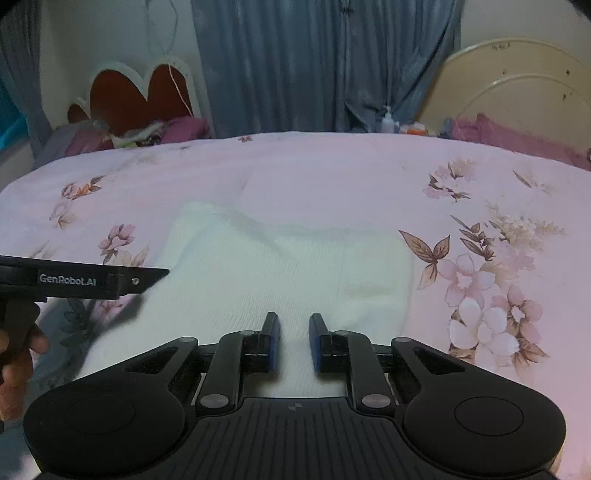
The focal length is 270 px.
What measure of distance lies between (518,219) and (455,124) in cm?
122.7

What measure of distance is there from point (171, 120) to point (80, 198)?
138.2cm

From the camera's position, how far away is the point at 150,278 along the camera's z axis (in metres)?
0.19

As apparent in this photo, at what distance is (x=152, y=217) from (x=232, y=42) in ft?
4.36

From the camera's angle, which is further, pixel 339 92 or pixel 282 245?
pixel 339 92

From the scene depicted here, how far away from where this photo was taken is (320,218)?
26.0cm

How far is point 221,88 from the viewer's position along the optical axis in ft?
4.21

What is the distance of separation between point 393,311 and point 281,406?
0.14 meters

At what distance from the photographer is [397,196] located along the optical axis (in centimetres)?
27.5

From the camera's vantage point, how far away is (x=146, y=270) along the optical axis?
0.19 metres

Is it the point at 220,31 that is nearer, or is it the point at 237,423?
the point at 237,423

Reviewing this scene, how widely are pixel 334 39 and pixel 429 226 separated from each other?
1.26 metres

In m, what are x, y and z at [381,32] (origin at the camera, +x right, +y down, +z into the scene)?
(0.400, -1.056, 0.935)

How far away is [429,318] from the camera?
174mm

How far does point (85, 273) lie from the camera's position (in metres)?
0.16

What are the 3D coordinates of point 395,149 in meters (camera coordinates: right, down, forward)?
(0.137, -0.146, 0.344)

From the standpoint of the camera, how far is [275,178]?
319mm

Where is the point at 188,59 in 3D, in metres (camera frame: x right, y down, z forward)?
(-0.636, -1.137, 1.200)

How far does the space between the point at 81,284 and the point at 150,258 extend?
87 mm

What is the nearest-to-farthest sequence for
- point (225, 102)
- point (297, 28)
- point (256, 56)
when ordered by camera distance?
point (297, 28) < point (256, 56) < point (225, 102)

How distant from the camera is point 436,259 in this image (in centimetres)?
21.0

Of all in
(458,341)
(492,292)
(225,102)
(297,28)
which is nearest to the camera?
(458,341)

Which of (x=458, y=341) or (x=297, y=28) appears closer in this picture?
(x=458, y=341)
